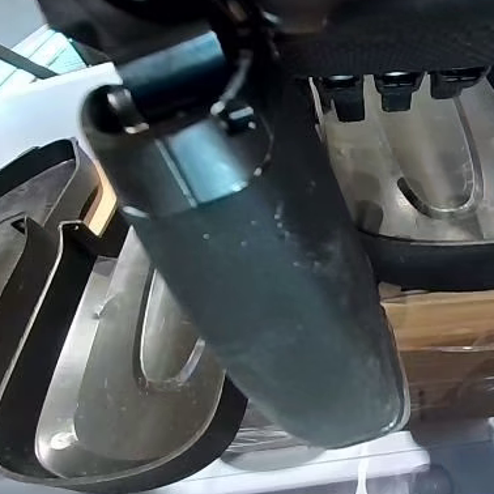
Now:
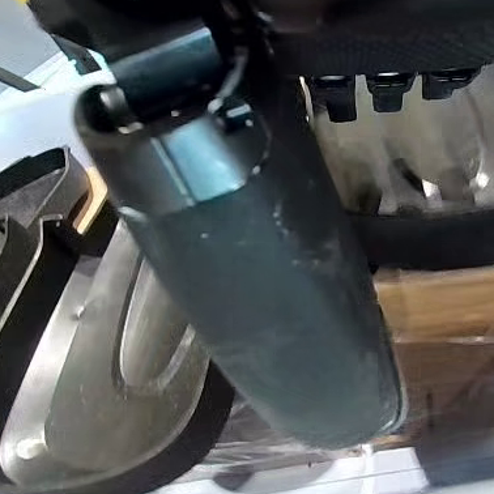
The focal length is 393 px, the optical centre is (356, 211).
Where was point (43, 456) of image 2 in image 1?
[74, 447]
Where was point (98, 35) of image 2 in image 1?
on the gripper
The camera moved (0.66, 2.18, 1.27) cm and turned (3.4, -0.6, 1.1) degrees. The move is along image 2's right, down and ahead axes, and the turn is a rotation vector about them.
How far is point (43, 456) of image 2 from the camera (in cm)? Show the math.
Match in image 1: (74, 447)
Lens distortion: small
Without the rotation = (74, 447) rotated by (-3.4, 0.6, -1.1) degrees = (74, 484)
Shift in x = 74 - 43 = 31 px
Pixels from centre = 74 - 356 = -282 px
Depth = (focal length × move right - pixels from centre × move ahead) / shift = (393 × 0.66 - (-282) × 1.27) / 31 = (259.38 - (-358.14)) / 31 = 617.52 / 31 = 19.9 cm
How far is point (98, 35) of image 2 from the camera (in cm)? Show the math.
Match in image 1: it moves with the camera, so can't triangulate
Depth by eye ≈ 5.0 cm
